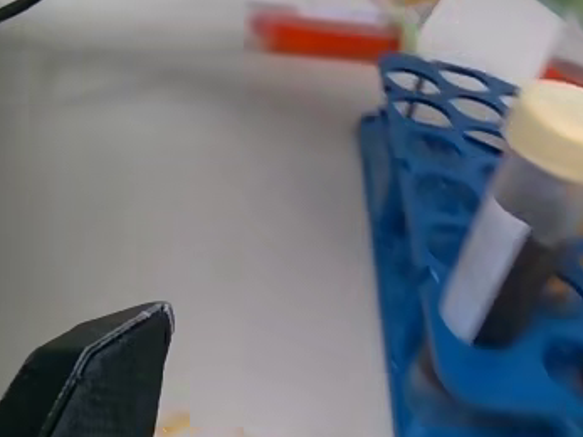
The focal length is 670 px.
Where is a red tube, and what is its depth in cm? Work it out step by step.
Pixel: (318, 36)
Edge pixels: (249, 25), (396, 49)
Size in pixels = sqrt((396 - 249)^2 + (49 - 25)^2) = 149 px
Real size ≈ 10.2 cm
Distance from the camera = focal length * real size / size in pixels = 670 * 10.2 / 149 = 45.9 cm
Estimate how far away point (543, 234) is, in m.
0.181
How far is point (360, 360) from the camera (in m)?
0.250
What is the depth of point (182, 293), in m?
0.252
